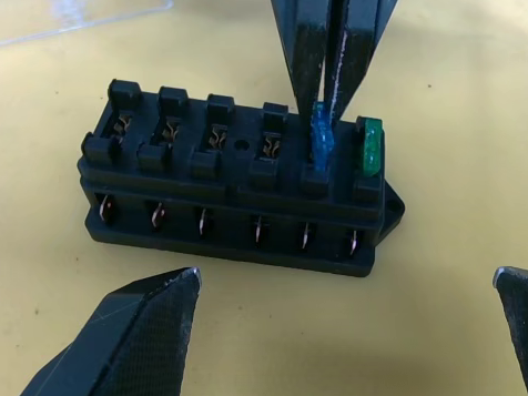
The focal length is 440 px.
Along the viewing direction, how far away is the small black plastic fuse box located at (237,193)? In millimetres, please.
123 millimetres.
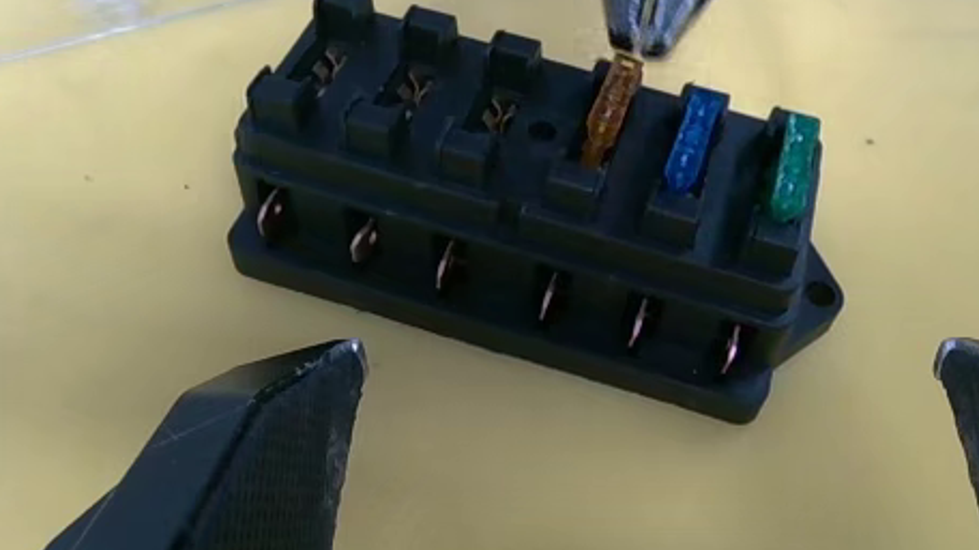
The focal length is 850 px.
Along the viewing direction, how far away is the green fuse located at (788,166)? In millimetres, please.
130 millimetres.
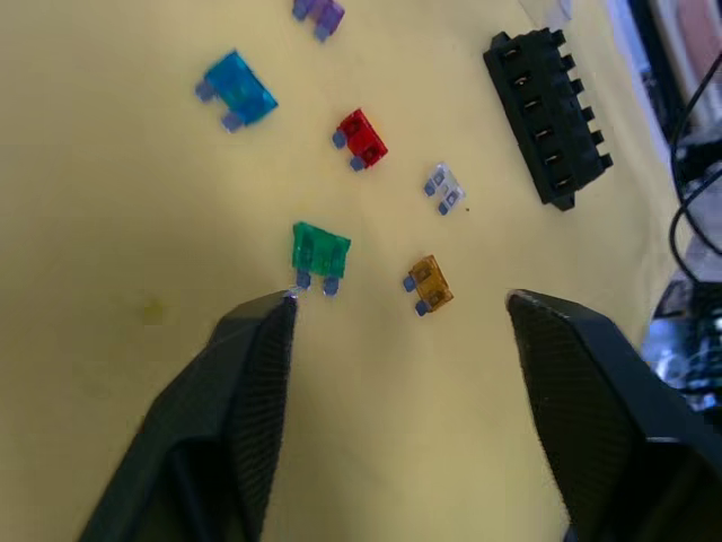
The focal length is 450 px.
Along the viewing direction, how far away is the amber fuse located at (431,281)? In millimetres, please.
160 millimetres.
